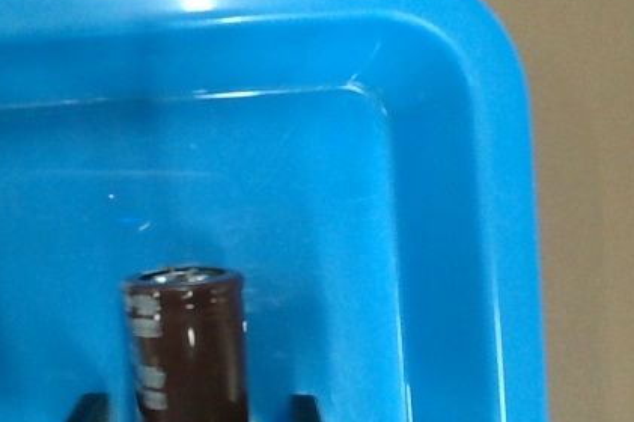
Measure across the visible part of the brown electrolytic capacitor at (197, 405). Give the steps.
Physical size: about 2.5 cm
Endpoints: (139, 408), (248, 403)
Size in pixels = sqrt((248 - 139)^2 + (408 - 403)^2) = 109 px
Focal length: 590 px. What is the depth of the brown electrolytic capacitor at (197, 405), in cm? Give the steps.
Depth = focal length * physical size / size in pixels = 590 * 2.5 / 109 = 13.5 cm
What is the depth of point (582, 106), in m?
0.175
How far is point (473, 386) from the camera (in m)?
0.151
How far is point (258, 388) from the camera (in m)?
0.164
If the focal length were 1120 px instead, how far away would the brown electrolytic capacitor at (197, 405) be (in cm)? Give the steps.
Depth = focal length * physical size / size in pixels = 1120 * 2.5 / 109 = 25.7 cm
